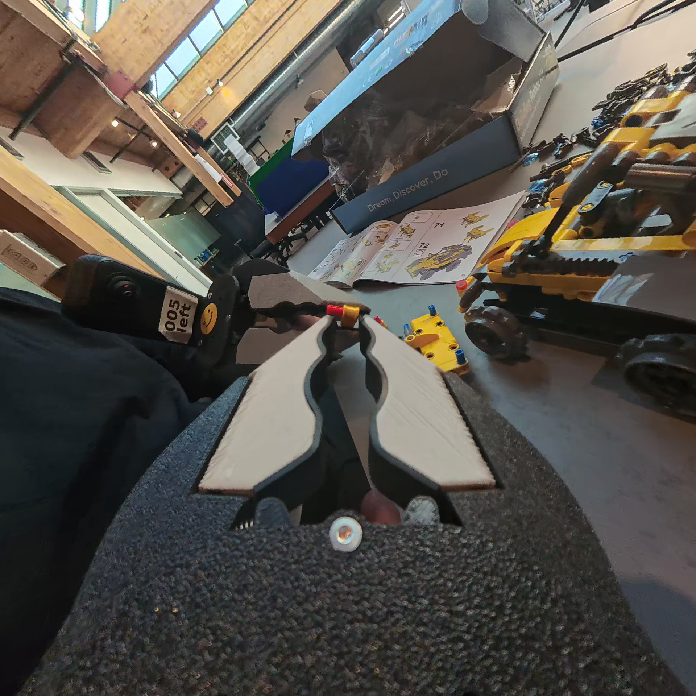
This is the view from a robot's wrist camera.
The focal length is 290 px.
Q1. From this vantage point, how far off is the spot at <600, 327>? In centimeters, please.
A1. about 13.7 cm

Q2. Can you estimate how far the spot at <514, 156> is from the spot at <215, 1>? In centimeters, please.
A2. about 586.1 cm

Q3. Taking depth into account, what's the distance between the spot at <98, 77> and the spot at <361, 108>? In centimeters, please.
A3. about 563.7 cm

